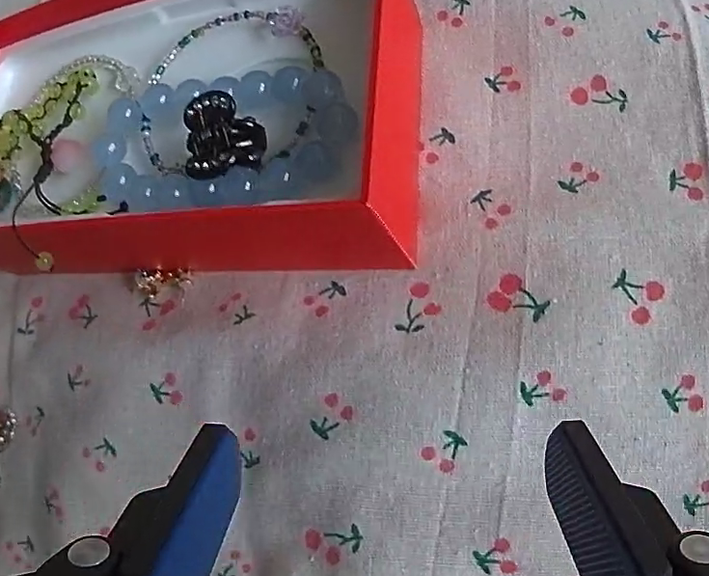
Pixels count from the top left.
[request] How far do you reckon the spot at [253, 195] is from the spot at [247, 398]?
[a] 50.4 centimeters
[b] 25.2 centimeters
[c] 12.6 centimeters
[d] 6.3 centimeters
[reply] [d]
[request] am i right that the spot at [253, 195] is further from camera than the spot at [167, 566]
[a] Yes
[b] No
[reply] [a]
[request] Estimate depth: the spot at [544, 563].
[a] 69.4 centimeters
[b] 40.9 centimeters
[c] 24.1 centimeters
[d] 14.2 centimeters
[reply] [d]
[request] Check if the spot at [673, 3] is closer to camera than the spot at [371, 81].
[a] Yes
[b] No
[reply] [b]
[request] Can you tell how far the spot at [247, 398] is from the camera?
[a] 5.8 centimeters
[b] 10.2 centimeters
[c] 17.8 centimeters
[d] 3.3 centimeters
[reply] [c]
[request] Is the spot at [548, 24] more than 40 centimeters from where the picture was taken?
[a] Yes
[b] No
[reply] [b]
[request] Please estimate how far the spot at [371, 81] lies from the spot at [544, 563].
[a] 23.7 centimeters
[b] 7.3 centimeters
[c] 13.2 centimeters
[reply] [c]
[request] How far is the spot at [673, 3] located from the spot at [167, 566]?
[a] 36.7 centimeters
[b] 22.4 centimeters
[reply] [b]
